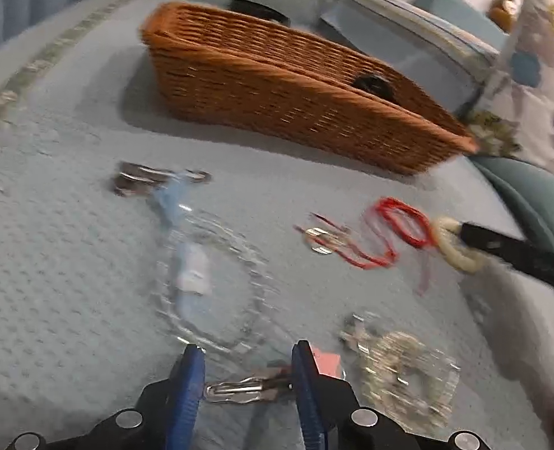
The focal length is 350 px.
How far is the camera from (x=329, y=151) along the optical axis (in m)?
0.277

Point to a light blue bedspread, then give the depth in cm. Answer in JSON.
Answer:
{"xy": [27, 291], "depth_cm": 11.2}

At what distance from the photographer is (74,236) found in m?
0.139

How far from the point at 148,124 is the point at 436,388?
242mm

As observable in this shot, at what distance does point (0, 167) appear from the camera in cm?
15.3

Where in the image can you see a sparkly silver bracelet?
[408,380]

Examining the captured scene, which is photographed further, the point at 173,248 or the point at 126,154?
the point at 126,154

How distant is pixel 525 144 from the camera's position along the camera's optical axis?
1.531 ft

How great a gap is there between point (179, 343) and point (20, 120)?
0.205 meters

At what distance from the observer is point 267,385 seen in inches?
4.76

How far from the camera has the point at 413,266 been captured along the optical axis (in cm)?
20.8

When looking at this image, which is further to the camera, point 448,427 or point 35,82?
point 35,82

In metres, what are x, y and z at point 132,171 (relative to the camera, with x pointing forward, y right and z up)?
(0.168, -0.075, 0.029)

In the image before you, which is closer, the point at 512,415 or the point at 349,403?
the point at 349,403

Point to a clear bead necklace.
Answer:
[218,285]

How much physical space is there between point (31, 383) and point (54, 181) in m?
0.112

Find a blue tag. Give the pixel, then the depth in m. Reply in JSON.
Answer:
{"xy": [172, 199], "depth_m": 0.173}

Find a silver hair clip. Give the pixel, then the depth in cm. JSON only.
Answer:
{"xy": [240, 391], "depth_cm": 11.6}

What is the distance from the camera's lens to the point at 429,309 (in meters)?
0.186

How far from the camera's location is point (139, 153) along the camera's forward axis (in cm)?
19.6

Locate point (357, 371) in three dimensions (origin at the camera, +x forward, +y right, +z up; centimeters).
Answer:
(14.0, 3.7, -6.4)

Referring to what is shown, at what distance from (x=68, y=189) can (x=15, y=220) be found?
0.034m
